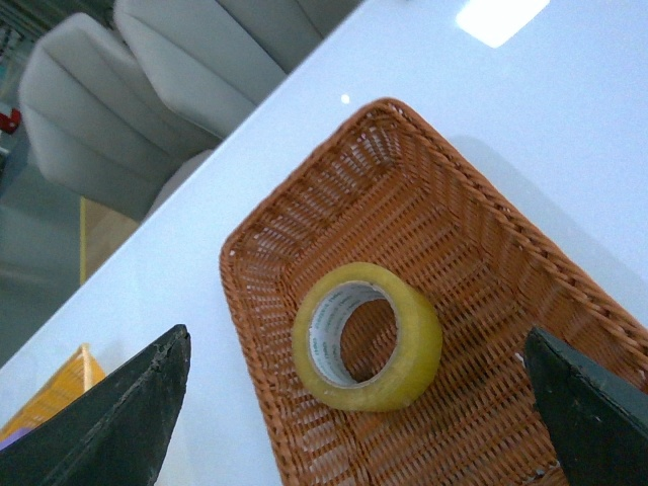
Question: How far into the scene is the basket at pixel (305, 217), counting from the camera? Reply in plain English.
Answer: The basket at pixel (305, 217) is at a depth of 42.2 cm.

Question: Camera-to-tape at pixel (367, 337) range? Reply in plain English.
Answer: The tape at pixel (367, 337) appears at a camera distance of 35.9 cm.

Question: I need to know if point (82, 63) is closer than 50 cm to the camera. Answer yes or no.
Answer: no

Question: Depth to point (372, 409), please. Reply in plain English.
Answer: The depth at point (372, 409) is 28.3 cm.

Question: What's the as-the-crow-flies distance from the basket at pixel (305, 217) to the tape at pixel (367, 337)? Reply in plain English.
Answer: Going straight from the basket at pixel (305, 217) to the tape at pixel (367, 337) covers 14.1 cm.

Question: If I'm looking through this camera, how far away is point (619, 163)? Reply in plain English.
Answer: In this image, the depth of point (619, 163) is roughly 30.6 cm.

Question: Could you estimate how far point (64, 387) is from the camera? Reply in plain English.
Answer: The distance between the lens and point (64, 387) is 56.0 cm.

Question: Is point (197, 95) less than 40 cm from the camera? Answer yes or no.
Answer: no

